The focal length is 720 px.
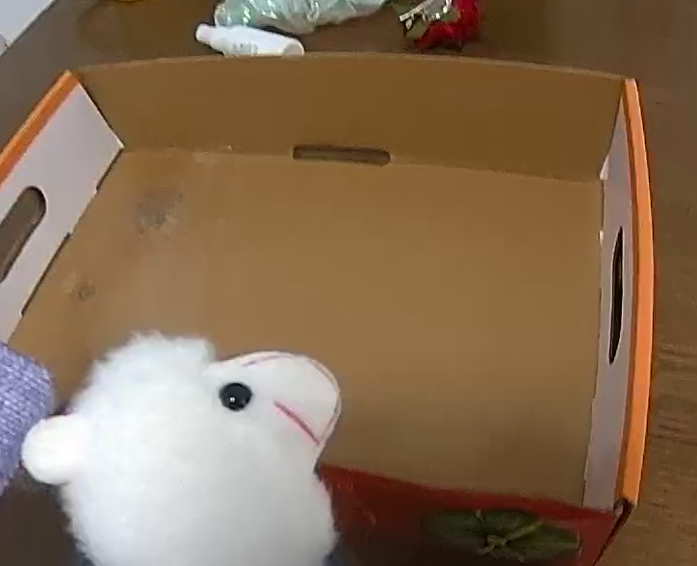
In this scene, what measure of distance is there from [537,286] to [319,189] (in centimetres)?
14.0

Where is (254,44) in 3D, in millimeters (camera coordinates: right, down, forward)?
(-61, -172, 493)

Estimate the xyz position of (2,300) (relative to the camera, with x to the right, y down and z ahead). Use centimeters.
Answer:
(-19.4, 0.7, 37.1)

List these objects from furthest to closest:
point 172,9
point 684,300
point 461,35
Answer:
point 172,9 > point 461,35 > point 684,300

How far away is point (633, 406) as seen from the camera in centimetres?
22.1

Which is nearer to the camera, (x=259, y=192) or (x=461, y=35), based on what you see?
(x=259, y=192)

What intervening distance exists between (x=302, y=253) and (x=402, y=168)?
8.3 centimetres

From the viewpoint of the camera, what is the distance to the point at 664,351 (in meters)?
0.316

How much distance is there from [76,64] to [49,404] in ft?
1.661

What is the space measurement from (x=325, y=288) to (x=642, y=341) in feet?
0.566

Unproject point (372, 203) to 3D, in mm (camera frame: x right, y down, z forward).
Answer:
(14, -44, 400)

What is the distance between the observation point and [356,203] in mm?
402

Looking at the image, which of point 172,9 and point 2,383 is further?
point 172,9

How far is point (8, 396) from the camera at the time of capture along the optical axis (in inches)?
6.19

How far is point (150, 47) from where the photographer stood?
0.571 meters

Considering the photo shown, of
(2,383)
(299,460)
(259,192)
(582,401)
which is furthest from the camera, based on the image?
(259,192)

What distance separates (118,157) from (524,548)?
1.187 feet

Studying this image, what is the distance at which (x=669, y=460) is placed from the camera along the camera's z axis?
282 millimetres

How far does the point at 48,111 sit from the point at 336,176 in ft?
0.584

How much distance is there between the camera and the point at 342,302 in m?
0.359

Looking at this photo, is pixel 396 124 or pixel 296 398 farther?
pixel 396 124

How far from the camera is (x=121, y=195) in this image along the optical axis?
439 millimetres

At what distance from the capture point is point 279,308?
36.2cm
